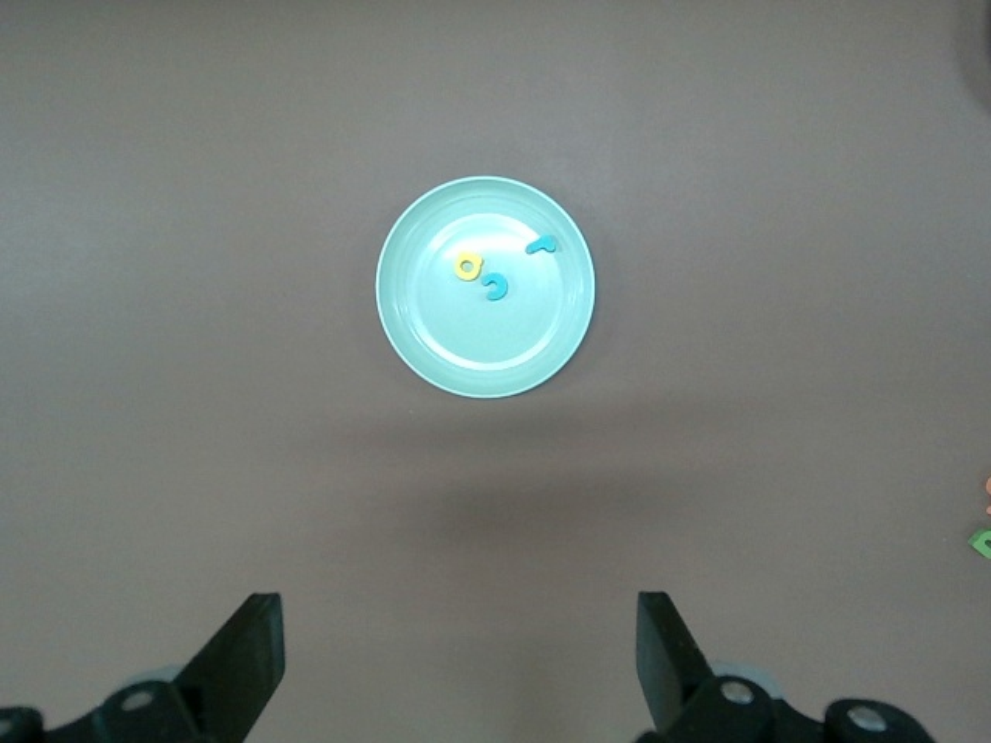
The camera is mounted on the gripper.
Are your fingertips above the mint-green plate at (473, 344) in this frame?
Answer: No.
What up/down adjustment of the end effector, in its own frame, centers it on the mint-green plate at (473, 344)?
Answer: It's 5.8 cm up.
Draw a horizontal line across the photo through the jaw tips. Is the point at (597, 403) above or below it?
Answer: In the photo, the point at (597, 403) is above the jaw tips.
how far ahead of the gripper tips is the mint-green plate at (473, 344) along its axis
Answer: Around 41.0 cm to go.
